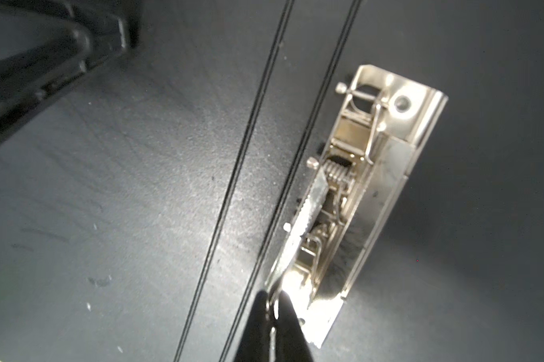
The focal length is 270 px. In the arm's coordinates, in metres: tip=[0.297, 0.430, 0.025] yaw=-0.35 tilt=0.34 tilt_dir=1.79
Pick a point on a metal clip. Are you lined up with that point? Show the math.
Metal clip: at (390, 108)
Going straight down, the gripper lands at: (276, 288)
Offset right in the picture ≈ 0.036 m
Offset up in the picture ≈ 0.063 m
Picture right, in the arm's axes = (cos(yaw), sin(yaw)) = (cos(-0.35), sin(-0.35)) = (0.939, -0.343)
Picture up, in the arm's axes = (-sin(yaw), cos(yaw)) = (0.343, 0.939)
Move = offset right * picture right + offset up * picture up = 0.036 * (0.939, -0.343) + 0.063 * (0.343, 0.939) = (0.055, 0.047) m
Goal = tip + move = (0.297, 0.430) + (0.055, 0.047) = (0.352, 0.477) m
Length of the move = sqrt(0.055^2 + 0.047^2) = 0.072 m
Lined up (within 0.02 m)? 0.072 >= 0.02, so no
